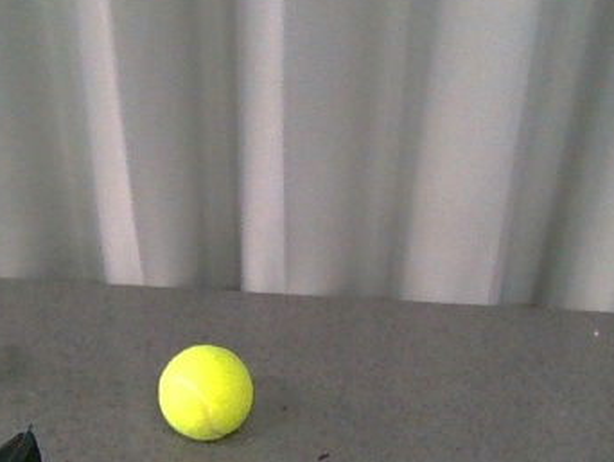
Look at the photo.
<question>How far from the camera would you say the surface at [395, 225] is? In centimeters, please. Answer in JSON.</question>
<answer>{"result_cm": 70.4}</answer>
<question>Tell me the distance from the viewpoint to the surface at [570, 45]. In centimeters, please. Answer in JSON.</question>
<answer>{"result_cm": 63.3}</answer>
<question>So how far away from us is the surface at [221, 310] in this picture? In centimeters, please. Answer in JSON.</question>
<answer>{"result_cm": 68.2}</answer>
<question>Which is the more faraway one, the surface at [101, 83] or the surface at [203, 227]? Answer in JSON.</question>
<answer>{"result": "surface at [203, 227]"}</answer>
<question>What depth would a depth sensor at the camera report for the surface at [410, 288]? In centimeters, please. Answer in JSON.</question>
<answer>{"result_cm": 72.6}</answer>
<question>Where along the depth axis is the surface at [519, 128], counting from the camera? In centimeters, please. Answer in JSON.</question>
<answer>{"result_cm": 63.4}</answer>
